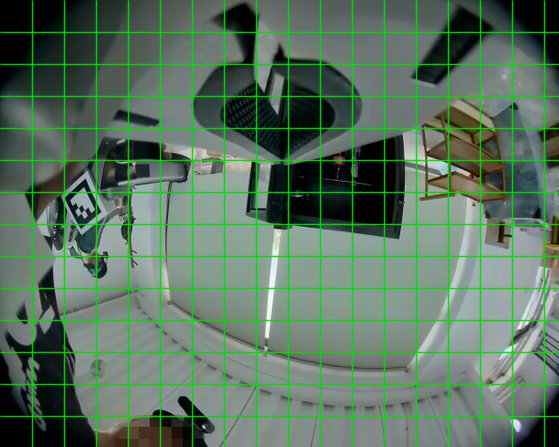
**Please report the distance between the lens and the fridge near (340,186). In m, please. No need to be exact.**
Approximately 0.68 m

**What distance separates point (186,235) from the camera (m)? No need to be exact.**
Approximately 1.65 m

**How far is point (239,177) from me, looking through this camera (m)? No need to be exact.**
Approximately 1.39 m

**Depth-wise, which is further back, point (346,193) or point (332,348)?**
Point (332,348)

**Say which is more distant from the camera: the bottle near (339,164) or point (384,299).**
Point (384,299)

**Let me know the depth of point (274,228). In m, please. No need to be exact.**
Approximately 0.40 m

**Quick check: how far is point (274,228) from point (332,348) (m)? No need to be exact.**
Approximately 1.59 m

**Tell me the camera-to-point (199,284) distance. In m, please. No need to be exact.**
Approximately 1.60 m

